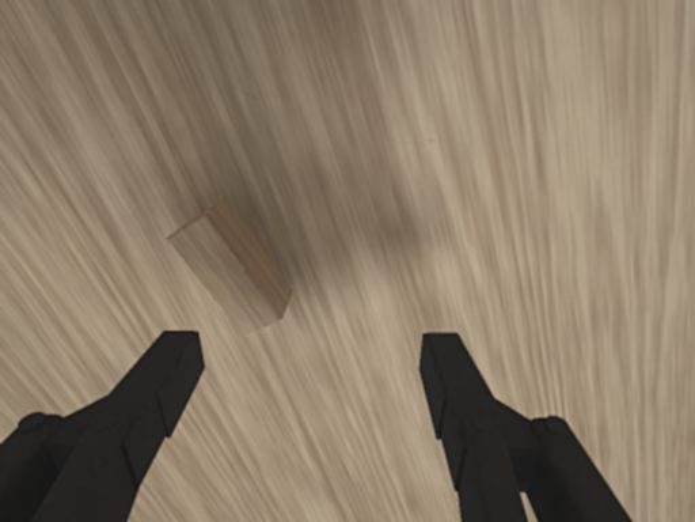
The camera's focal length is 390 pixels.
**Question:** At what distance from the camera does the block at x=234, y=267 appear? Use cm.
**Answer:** Maybe 16.5 centimetres.

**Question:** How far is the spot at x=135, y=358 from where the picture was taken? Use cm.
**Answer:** 22.7 centimetres or so.

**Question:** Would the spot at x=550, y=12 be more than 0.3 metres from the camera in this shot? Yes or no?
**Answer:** no

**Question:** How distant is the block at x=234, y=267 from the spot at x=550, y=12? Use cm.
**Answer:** 15.7 centimetres

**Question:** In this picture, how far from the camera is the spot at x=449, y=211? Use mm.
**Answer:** 177 millimetres.

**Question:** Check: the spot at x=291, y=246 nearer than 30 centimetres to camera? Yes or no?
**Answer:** yes

